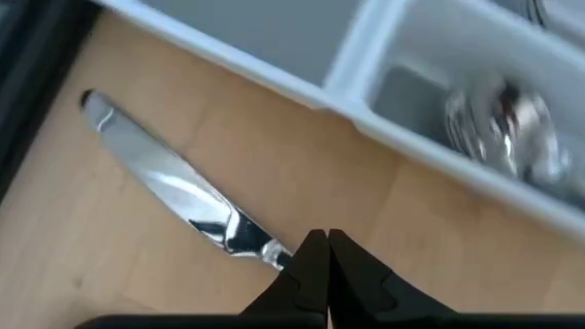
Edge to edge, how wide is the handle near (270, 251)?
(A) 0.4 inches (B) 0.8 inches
B
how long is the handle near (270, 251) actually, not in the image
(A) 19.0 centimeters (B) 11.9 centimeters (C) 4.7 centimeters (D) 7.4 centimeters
B
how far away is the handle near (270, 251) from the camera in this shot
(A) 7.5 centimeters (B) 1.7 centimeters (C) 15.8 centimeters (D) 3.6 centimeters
C
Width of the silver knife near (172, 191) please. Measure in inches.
0.8 inches
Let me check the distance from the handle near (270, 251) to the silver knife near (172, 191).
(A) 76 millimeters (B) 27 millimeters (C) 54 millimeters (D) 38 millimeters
C
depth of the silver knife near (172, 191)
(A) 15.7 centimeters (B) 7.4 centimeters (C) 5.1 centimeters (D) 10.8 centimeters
A
